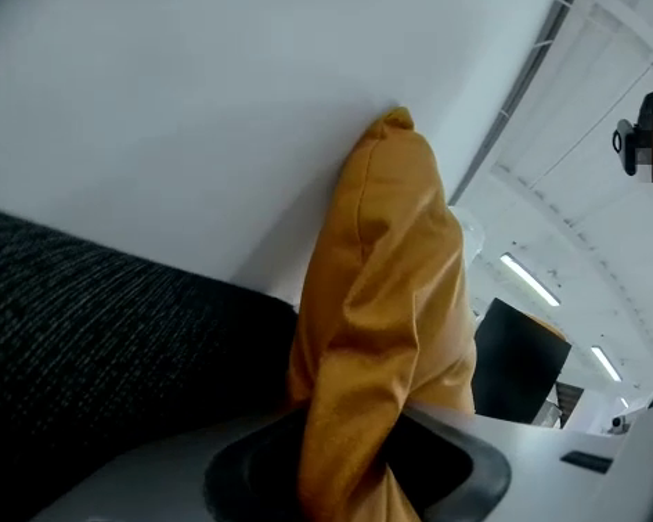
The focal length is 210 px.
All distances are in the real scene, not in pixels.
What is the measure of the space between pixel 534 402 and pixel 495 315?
351 millimetres

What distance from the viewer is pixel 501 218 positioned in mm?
2087

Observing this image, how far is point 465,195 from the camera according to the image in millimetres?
2225

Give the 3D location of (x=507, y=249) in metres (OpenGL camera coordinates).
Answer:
(2.527, 0.260, -2.362)

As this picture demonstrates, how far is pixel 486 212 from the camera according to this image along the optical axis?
7.301ft

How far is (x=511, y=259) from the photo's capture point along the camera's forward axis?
218.8 cm

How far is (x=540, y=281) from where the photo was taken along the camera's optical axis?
79.45 inches

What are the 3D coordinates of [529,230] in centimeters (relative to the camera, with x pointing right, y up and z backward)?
(235.7, 47.4, -184.5)

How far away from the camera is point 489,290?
3.30 m

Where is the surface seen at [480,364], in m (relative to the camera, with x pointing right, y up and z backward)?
(0.527, -0.343, -0.541)

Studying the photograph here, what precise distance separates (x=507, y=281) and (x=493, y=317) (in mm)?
3280

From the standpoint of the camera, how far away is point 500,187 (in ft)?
5.94

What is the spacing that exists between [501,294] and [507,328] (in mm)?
3637

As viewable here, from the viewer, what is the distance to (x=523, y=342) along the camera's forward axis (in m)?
0.51

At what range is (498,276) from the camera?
282.8 cm
